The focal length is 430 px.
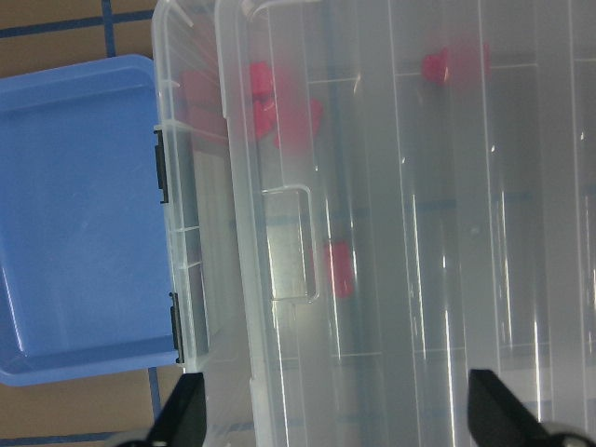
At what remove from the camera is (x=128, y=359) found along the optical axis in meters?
0.476

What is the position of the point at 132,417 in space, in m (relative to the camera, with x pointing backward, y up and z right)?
(-0.505, -0.229, -0.199)

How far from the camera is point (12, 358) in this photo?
1.611 feet

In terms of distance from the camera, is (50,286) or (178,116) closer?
(178,116)

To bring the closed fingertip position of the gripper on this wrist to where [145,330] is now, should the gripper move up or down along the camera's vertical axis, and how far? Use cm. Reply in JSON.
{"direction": "down", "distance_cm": 6.5}

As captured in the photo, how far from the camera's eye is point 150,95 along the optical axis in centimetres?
47.1

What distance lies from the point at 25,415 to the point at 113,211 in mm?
270

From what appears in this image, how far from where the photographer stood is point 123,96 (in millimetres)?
472

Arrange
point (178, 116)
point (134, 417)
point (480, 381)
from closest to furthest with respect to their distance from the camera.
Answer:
point (480, 381), point (178, 116), point (134, 417)

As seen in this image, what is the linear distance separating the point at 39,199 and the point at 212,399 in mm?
314

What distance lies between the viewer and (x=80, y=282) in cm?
49.3

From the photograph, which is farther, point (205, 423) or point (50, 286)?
point (50, 286)

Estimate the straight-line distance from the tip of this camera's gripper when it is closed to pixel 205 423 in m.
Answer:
0.048

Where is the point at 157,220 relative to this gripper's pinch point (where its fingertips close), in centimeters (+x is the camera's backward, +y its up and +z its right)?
(-32.3, 6.1, -17.4)

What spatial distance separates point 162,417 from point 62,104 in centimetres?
46.3

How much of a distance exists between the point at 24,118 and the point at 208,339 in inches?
13.51

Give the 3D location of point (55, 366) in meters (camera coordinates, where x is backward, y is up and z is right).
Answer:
(-0.485, -0.162, -0.279)

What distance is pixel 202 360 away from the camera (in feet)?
1.081

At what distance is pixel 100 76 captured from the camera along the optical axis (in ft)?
1.482

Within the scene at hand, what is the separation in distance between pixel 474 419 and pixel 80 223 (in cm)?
46.8

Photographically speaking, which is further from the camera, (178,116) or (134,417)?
(134,417)

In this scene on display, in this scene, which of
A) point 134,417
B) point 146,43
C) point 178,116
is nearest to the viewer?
point 178,116

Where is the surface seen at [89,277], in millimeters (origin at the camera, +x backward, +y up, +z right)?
(-492, -62, -243)

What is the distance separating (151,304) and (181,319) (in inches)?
7.63

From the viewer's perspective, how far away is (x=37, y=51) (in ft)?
1.543

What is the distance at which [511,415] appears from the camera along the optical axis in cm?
11.5

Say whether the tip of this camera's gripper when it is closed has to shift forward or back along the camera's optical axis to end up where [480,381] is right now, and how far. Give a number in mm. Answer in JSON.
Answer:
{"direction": "back", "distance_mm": 25}
